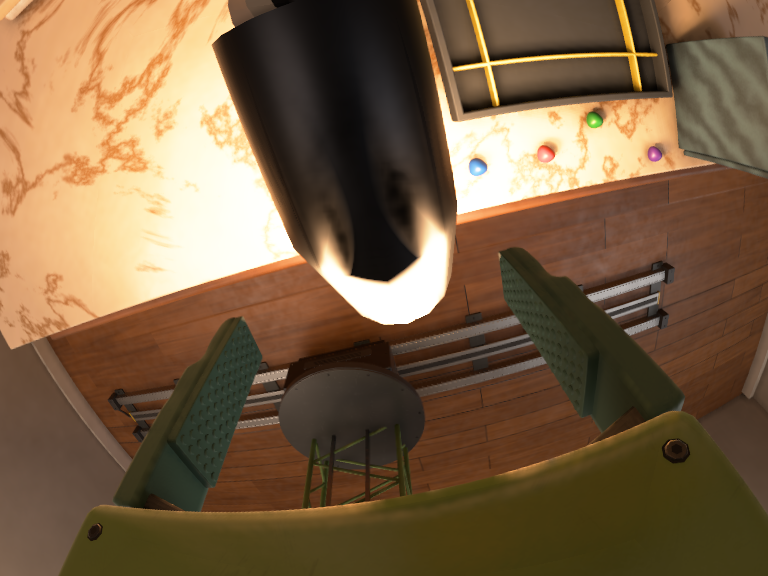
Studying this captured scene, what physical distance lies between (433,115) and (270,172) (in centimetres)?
6.0

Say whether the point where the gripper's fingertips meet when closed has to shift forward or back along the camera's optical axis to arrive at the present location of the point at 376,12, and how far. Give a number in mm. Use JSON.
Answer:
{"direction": "back", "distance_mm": 60}

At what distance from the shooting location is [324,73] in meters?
0.091

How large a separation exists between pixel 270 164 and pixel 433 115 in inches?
2.29

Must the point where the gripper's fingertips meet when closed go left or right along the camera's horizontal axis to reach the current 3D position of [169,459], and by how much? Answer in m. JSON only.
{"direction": "left", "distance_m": 0.053}

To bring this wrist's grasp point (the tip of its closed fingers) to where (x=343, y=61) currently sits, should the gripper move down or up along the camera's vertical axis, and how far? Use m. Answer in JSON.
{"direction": "up", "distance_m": 0.072}

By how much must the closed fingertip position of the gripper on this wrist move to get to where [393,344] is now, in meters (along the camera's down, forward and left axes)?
(0.192, 1.162, -0.038)

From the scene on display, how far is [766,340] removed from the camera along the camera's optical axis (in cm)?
142.8

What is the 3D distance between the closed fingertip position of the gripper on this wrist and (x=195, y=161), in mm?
327

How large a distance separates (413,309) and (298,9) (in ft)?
0.530

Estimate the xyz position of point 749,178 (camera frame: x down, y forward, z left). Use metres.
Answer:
(-0.508, 1.069, -1.696)

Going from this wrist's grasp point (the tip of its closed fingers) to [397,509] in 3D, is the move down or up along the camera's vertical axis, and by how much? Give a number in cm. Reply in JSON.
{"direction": "down", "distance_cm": 2.1}

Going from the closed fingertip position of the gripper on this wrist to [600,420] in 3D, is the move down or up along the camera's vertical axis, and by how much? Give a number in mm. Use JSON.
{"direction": "down", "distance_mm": 25}

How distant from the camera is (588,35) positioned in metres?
0.298

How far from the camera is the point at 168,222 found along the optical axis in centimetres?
38.4

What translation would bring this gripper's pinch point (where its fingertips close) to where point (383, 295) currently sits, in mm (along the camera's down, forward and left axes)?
(-5, 22, -4)

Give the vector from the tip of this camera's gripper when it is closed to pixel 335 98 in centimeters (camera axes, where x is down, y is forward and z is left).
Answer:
(-6.2, -5.0, 0.9)

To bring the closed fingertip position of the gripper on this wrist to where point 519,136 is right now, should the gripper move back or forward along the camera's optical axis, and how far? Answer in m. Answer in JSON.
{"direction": "forward", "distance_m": 0.212}

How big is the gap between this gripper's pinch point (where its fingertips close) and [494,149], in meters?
0.294

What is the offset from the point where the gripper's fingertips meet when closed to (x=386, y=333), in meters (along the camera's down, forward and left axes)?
(0.155, 1.178, -0.014)
